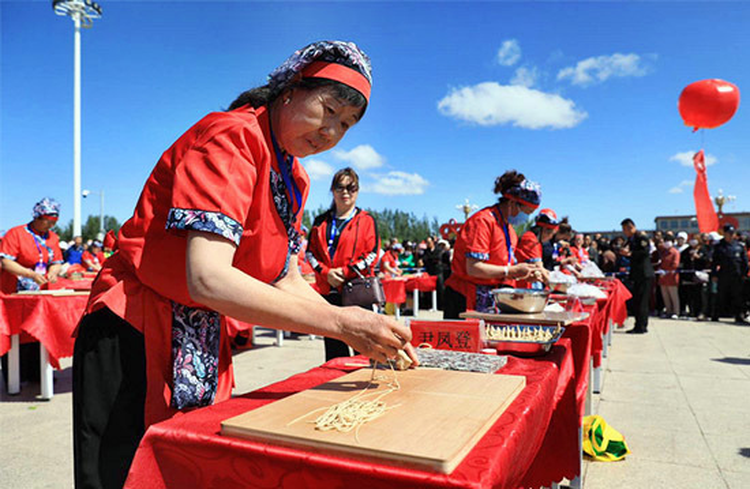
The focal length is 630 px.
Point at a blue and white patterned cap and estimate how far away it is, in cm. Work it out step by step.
Position in the image: (322, 55)
Edge pixels: (269, 75), (364, 53)
Size in pixels = sqrt((364 - 269)^2 + (75 - 53)^2) = 98 px
Physical size ≈ 22.6 cm
Distance from the camera = focal length * physical size / size in pixels = 630 * 22.6 / 98 = 145.3 cm
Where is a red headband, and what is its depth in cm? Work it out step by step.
Position in the image: (338, 75)
Edge pixels: (307, 66), (370, 86)
Size in pixels = sqrt((370 - 307)^2 + (86 - 66)^2) = 66 px
Physical size ≈ 15.1 cm
Distance from the camera = focal length * physical size / size in pixels = 630 * 15.1 / 66 = 144.1 cm
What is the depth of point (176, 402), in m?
1.40
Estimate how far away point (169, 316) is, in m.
1.41
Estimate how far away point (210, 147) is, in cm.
131.5
